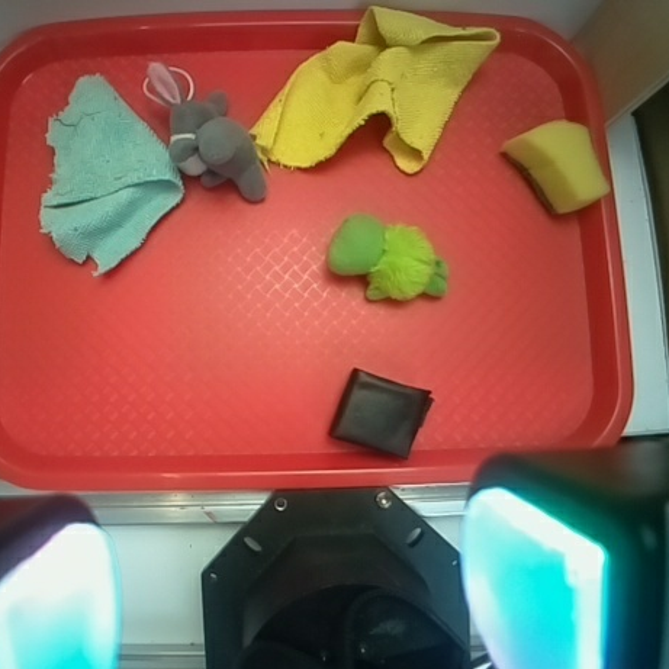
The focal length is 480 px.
The camera sees the green plush toy seen at (391, 261) at a depth of 26.8 centimetres.
The estimated width of the blue cloth seen at (105, 174) is 9.4 centimetres.
Edge to edge, the yellow sponge seen at (555, 163) spans 4.2 centimetres.
The Euclidean distance from the yellow cloth seen at (378, 87) to the green plush toy seen at (391, 261) measures 10.2 centimetres.
The red tray seen at (292, 437) sits 28.8 centimetres from the camera.
The small black box seen at (380, 414) is approximately 4.8 centimetres in width.
The distance from the camera to the yellow sponge seen at (555, 163) is 27.7 centimetres.
